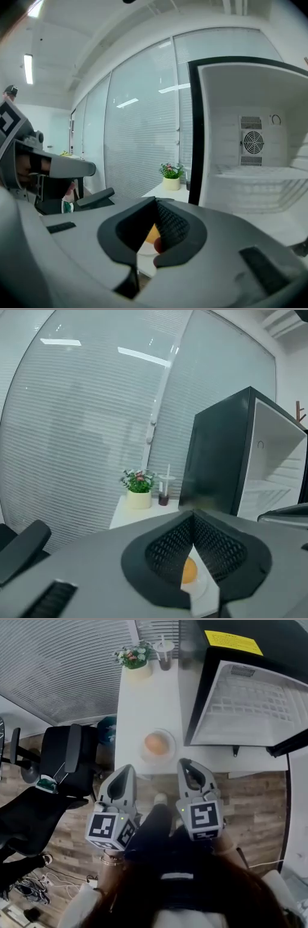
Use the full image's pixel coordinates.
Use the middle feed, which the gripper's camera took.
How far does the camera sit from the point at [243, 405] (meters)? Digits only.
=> 0.214
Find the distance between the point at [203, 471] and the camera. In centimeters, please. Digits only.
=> 37.2
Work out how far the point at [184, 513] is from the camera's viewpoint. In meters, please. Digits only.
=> 0.103
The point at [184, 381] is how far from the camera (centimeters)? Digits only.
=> 64.3
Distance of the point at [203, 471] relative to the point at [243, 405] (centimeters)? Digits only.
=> 23.0
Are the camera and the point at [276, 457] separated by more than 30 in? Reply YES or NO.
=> NO
